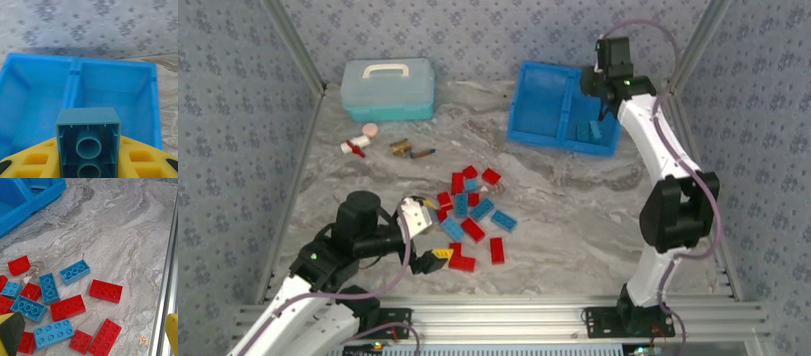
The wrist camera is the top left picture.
### How far away from the viewer does the bright blue tray at pixel [73, 89] sit in metres? Reply in plain English.
Approximately 0.262 m.

### Work out which of point [0, 132] and the light blue lego at pixel [88, 142] is closer to the camera. Reply in plain English.
It looks like the light blue lego at pixel [88, 142] is nearer.

### How far away from the viewer does point [127, 13] sit in metres? Reply in plain English.
Roughly 0.308 m.

### Range to point [128, 94] in metres? Reply in plain English.
It's roughly 0.363 m from the lens.

### What's the camera's distance to point [69, 94] in metres? Reply in plain English.
Roughly 0.258 m from the viewpoint.

### what is distance between point [128, 94] and the bright blue tray at pixel [73, 89]
In metres, please. Reply in plain English.
I'd say 0.163 m.

### Find the depth of point [140, 155]. In metres, please. Reply in plain English.
That's 0.071 m.

